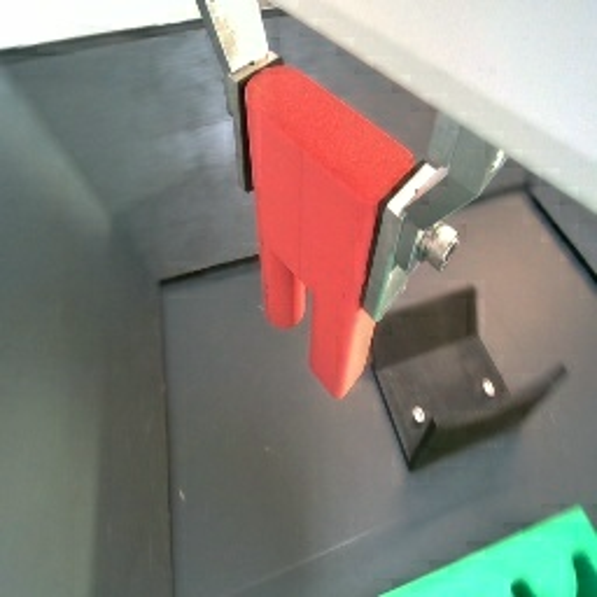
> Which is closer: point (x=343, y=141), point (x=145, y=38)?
point (x=343, y=141)
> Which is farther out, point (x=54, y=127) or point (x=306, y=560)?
point (x=54, y=127)
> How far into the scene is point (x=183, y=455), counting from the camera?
about 33.1cm
